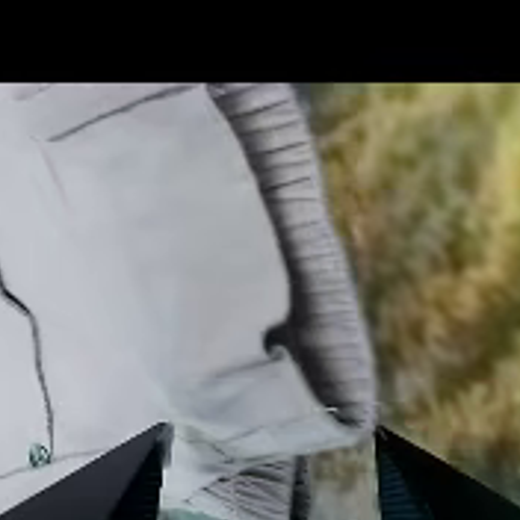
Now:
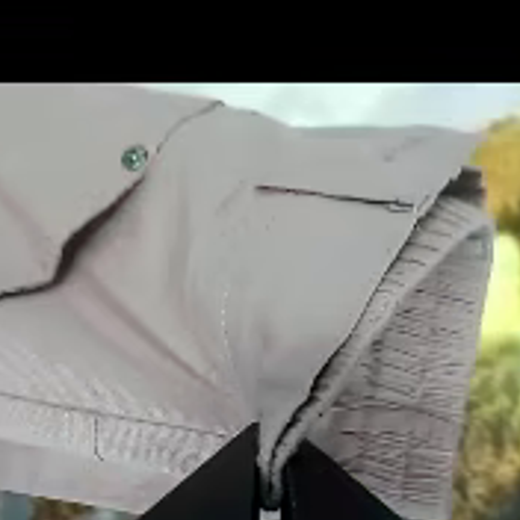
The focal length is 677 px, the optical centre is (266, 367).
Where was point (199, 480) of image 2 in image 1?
on the gripper
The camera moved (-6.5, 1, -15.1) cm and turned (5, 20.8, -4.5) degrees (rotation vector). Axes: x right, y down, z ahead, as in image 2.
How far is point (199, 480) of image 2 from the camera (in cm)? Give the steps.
Same point in image 1: it moves with the camera, so can't triangulate
Depth ≈ 13.7 cm
